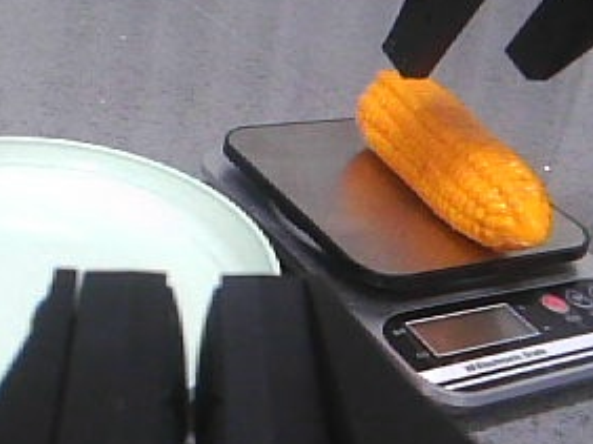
Counting pixel columns from the left edge, does the corn come after the middle column?
A: no
B: yes
=> B: yes
Which image direction, left or right, takes a centred tool away from the corn?
A: left
B: right
=> A: left
